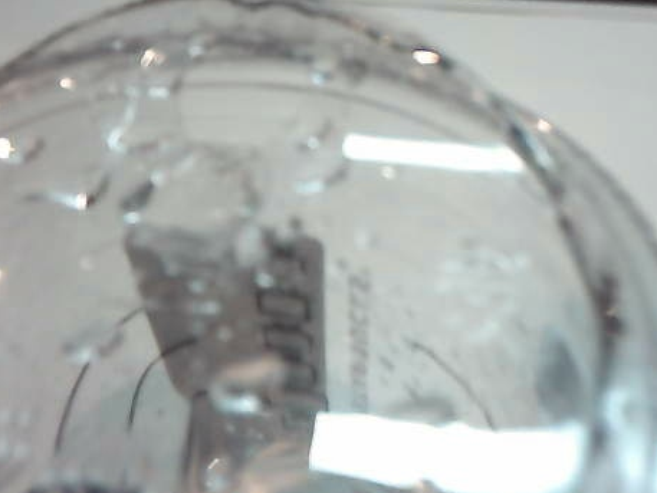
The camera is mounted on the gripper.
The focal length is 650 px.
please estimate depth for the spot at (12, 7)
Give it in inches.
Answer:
About 14.7 in
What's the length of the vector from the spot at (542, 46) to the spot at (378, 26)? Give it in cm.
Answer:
About 8.4 cm
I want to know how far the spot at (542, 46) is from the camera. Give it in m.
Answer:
About 0.318 m
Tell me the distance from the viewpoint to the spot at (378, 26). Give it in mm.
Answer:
About 336 mm
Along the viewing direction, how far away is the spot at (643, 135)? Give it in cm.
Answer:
About 26.5 cm
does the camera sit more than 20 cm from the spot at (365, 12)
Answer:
Yes
